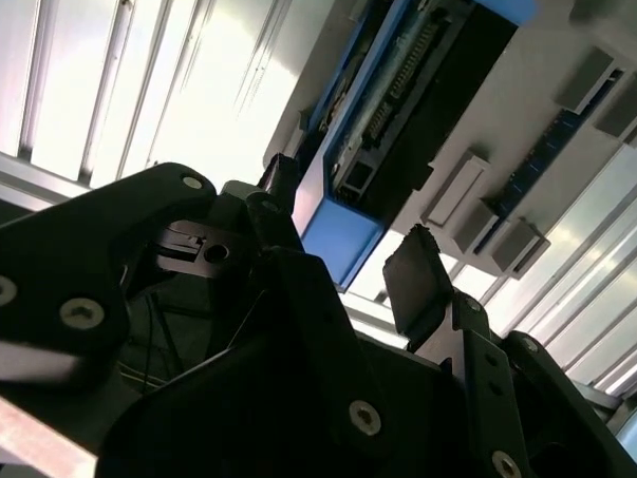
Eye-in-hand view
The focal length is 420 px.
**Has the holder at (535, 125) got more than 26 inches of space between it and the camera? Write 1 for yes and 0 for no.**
0

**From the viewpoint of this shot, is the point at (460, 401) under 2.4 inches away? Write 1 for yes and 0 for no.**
0

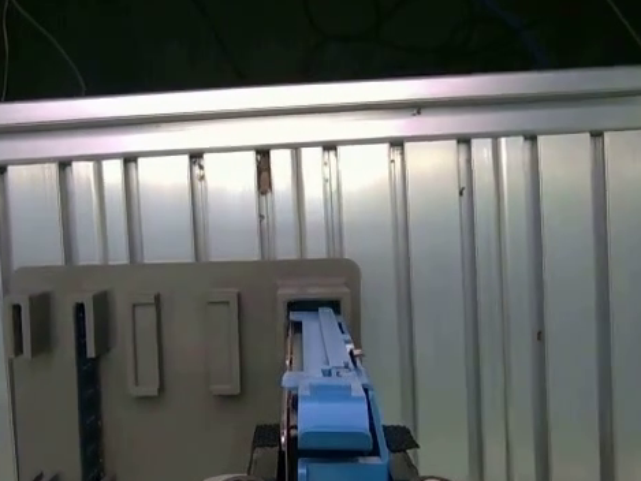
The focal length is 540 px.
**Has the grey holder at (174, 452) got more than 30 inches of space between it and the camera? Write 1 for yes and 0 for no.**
0

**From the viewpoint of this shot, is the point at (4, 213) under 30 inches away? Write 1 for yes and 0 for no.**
1

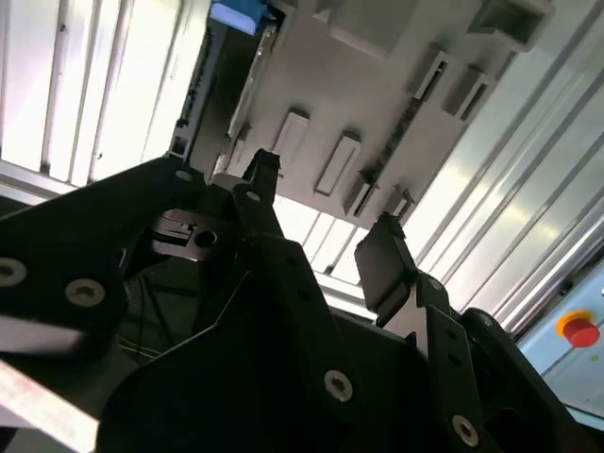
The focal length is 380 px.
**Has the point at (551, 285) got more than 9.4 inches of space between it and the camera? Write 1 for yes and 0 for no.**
1

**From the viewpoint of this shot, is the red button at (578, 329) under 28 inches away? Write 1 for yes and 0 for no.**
1

